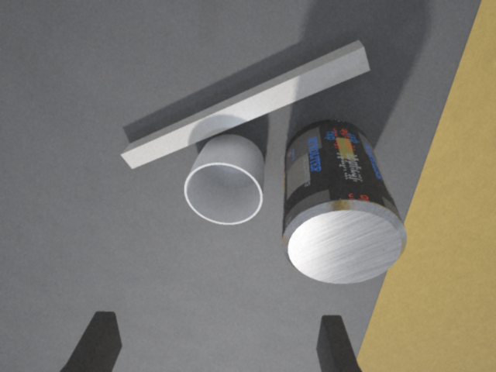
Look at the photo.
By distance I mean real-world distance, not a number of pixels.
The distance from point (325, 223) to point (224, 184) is 147 millimetres.
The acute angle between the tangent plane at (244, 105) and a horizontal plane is 1°.
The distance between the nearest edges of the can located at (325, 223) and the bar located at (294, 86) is 29 millimetres.
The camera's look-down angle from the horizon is 52°.
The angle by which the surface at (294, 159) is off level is 90°.
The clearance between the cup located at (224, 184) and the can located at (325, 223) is 17 millimetres.
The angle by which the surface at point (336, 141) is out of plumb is 0°.
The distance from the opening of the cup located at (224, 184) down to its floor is 47 millimetres.
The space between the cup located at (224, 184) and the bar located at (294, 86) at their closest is 9 millimetres.
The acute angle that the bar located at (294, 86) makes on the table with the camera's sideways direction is 27°.
